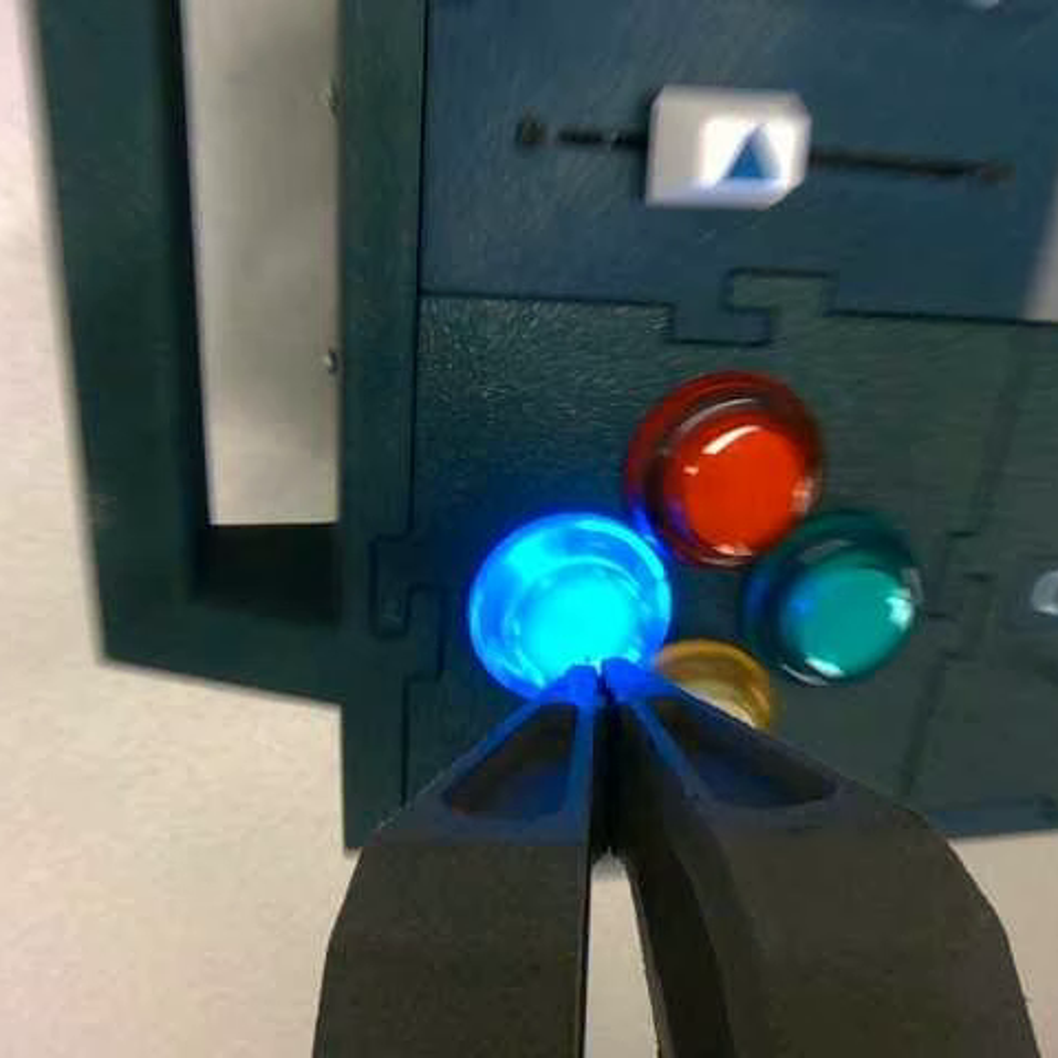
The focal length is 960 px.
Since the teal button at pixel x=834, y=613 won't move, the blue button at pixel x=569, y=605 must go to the right in the image to meet it.
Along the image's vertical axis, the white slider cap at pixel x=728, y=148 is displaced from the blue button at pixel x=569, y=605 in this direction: up.
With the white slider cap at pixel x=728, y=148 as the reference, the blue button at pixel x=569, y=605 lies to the left in the picture.
